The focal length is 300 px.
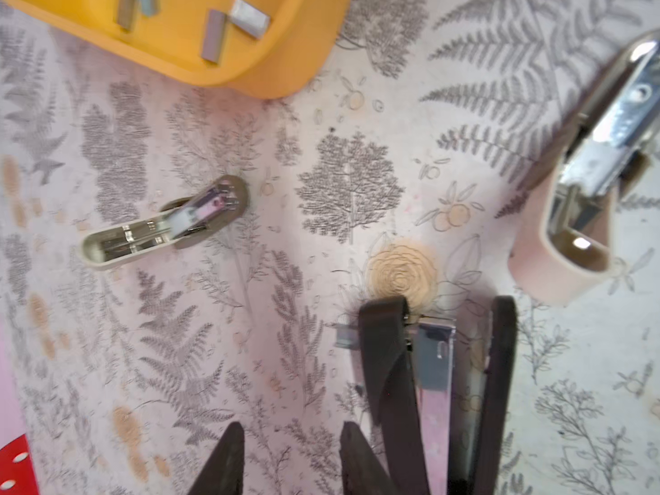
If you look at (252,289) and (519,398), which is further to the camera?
(252,289)

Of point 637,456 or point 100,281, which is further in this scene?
point 100,281

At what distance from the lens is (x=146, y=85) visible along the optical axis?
225 mm

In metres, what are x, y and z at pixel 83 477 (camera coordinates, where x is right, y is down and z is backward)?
(-0.307, 0.267, -0.328)

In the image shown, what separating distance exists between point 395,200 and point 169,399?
255 millimetres

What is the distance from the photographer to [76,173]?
0.27 meters

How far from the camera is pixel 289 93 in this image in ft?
0.59

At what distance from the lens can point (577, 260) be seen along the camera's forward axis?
0.10 meters

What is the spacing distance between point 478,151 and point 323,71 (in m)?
0.10

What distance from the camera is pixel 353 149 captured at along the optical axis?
181 millimetres

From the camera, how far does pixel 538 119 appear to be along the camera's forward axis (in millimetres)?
154

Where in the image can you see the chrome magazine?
[436,370]

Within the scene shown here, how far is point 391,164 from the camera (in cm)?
17.5

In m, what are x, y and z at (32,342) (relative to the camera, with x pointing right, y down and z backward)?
(-0.374, 0.111, -0.332)

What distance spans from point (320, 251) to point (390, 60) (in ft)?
0.34

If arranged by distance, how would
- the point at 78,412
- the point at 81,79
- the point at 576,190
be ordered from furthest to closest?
the point at 78,412 → the point at 81,79 → the point at 576,190

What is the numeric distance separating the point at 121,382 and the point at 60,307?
0.11 m

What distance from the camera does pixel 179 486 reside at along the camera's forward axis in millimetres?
268
